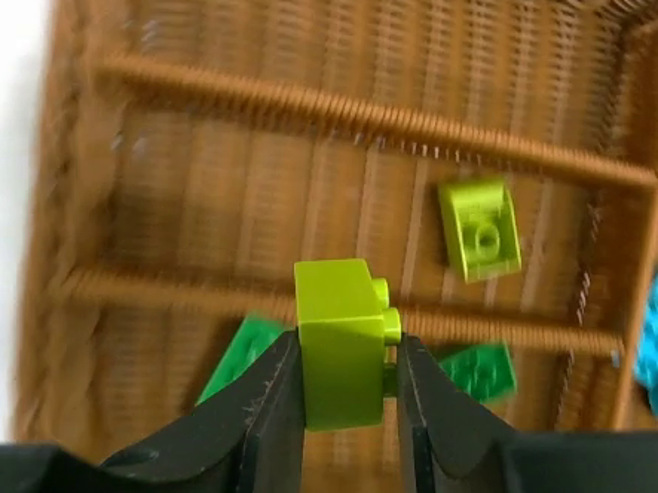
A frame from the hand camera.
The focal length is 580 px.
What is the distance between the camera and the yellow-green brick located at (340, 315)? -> 13.4 centimetres
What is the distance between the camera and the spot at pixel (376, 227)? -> 30.4 centimetres
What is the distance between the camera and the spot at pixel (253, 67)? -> 29.0 centimetres
